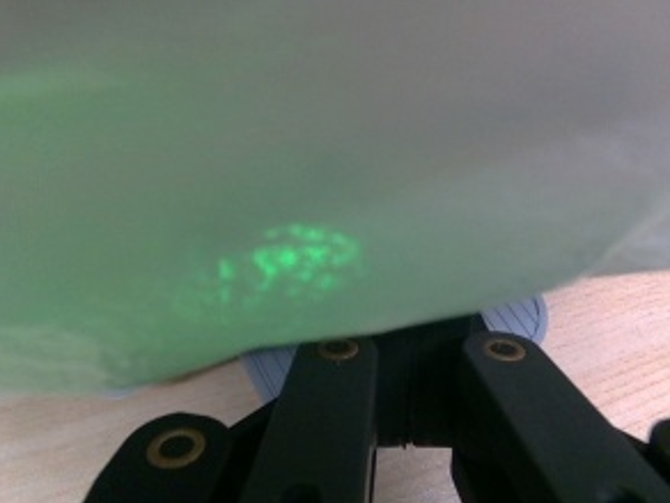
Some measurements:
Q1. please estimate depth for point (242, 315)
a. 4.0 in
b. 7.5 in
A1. a.

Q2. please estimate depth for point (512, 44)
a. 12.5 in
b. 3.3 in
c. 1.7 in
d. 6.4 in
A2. d.

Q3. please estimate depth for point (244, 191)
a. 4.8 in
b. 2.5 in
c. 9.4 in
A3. a.

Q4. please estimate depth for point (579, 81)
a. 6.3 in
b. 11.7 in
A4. a.

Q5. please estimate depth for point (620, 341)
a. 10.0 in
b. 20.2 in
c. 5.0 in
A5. c.

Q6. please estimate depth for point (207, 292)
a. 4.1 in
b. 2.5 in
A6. a.

